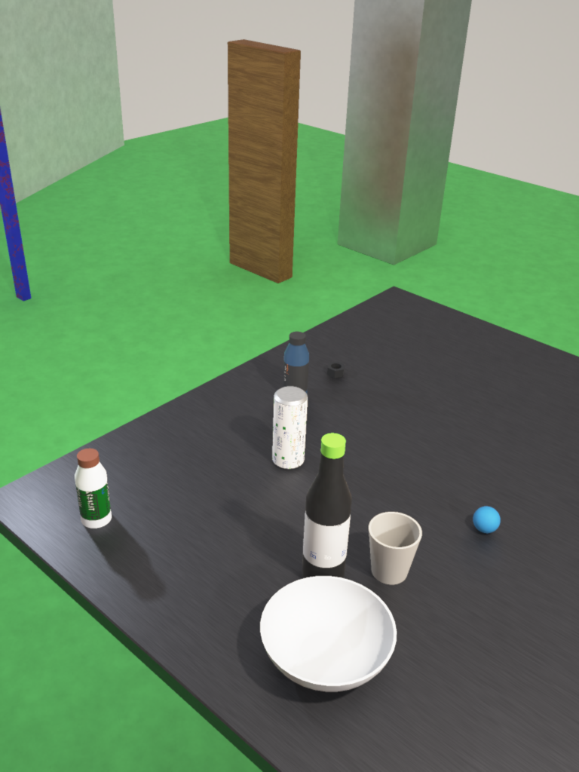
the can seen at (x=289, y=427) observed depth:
123 centimetres
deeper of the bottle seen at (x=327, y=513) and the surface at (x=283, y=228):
The surface at (x=283, y=228)
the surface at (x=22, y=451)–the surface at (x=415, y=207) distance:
246 centimetres
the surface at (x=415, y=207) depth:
417 centimetres
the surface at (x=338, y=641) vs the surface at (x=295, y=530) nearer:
The surface at (x=338, y=641)
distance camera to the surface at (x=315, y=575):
105 centimetres
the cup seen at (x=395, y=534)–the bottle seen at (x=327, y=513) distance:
15 centimetres
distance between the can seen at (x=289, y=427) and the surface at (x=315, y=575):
26 centimetres
